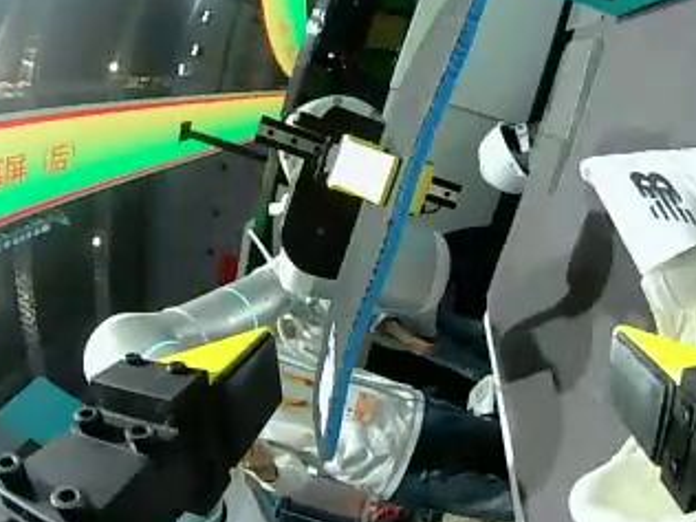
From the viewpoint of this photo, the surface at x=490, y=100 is 239 centimeters away.
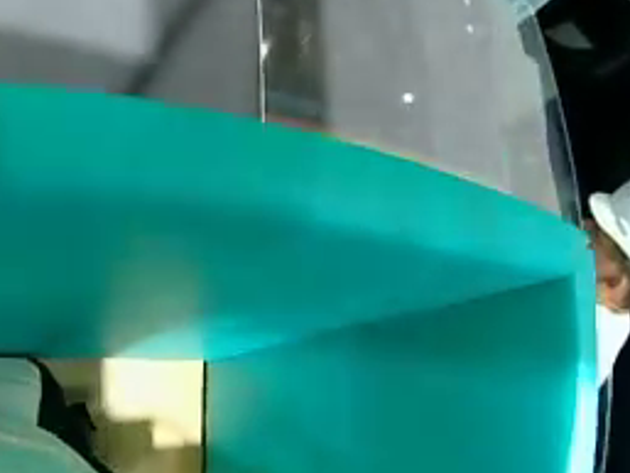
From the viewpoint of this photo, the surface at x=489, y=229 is 6 centimeters away.
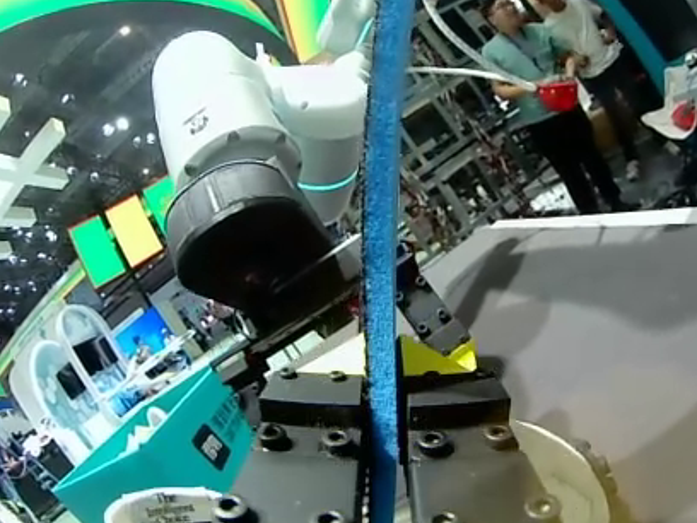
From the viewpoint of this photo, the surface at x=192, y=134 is 21 centimeters away.
